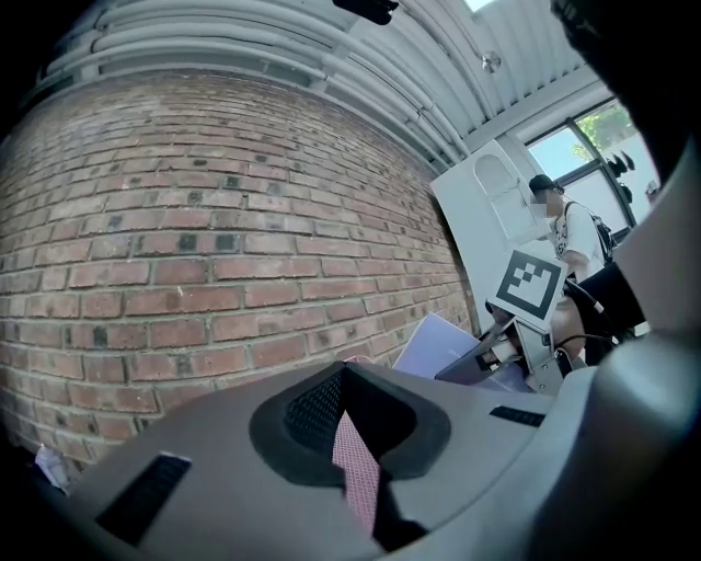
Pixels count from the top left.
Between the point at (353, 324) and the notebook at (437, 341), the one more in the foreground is the notebook at (437, 341).
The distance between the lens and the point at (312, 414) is 68 mm.
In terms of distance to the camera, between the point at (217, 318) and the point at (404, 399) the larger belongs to the point at (217, 318).
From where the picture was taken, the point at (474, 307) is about 1047 mm away.
